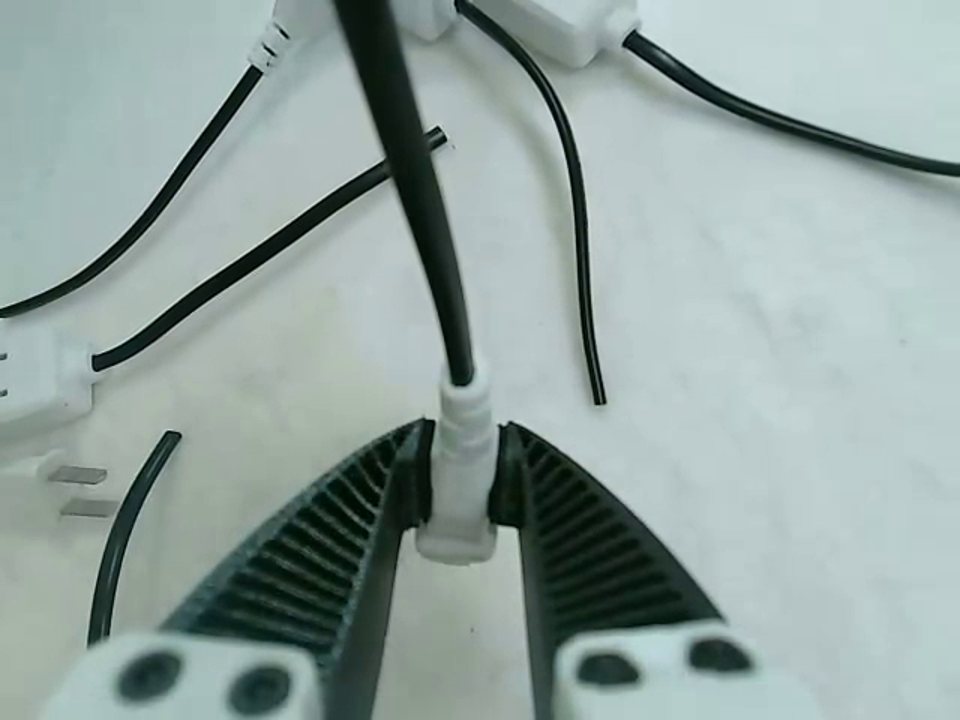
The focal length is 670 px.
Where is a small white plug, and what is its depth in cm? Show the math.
Pixel: (456, 495)
Edges: (430, 458), (495, 460)
Span in pixels = √((495 − 430)² + (460 − 458)²) = 65 px
Real span ≈ 1.2 cm
Distance from the camera = focal length × real span / span in pixels = 670 × 1.2 / 65 = 12.4 cm
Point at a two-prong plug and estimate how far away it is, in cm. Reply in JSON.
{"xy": [21, 492], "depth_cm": 19.7}
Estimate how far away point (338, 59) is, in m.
0.229
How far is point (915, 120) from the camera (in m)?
0.176
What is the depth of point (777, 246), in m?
0.178
